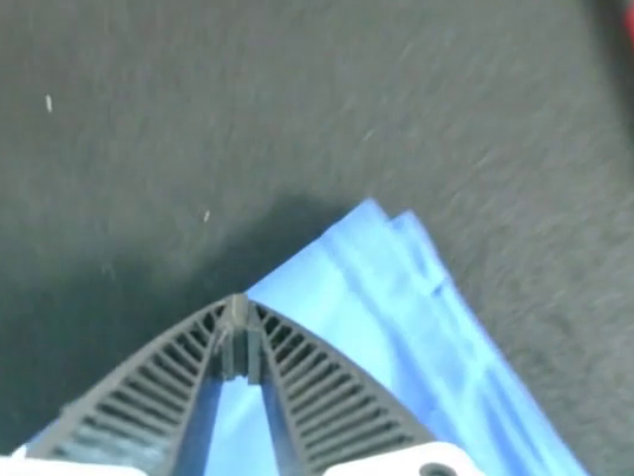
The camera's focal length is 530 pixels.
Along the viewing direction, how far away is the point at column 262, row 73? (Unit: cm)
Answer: 20.0
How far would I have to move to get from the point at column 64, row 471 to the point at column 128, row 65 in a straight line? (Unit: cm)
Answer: 17.4
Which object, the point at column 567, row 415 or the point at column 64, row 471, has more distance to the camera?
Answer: point at column 567, row 415
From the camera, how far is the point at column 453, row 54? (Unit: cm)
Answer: 19.1
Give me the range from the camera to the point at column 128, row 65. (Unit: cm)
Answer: 20.9
